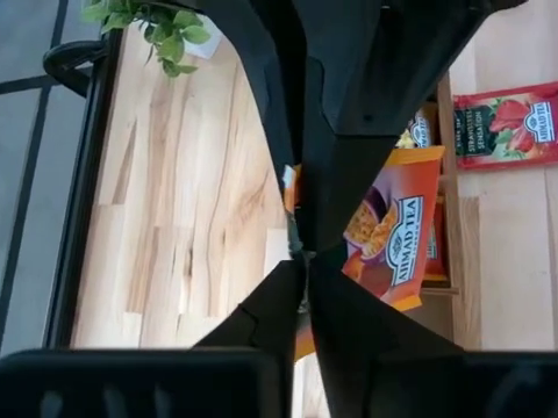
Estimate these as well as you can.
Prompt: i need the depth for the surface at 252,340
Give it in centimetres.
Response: 6.2 cm

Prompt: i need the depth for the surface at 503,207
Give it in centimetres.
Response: 28.5 cm

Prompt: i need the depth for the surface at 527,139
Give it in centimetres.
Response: 28.1 cm

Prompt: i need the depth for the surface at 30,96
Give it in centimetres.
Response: 190.1 cm

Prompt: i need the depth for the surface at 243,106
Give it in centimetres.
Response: 39.2 cm

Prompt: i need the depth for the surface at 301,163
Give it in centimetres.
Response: 10.0 cm

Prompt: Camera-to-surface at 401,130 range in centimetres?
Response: 9.7 cm

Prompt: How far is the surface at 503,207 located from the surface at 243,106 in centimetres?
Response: 25.5 cm

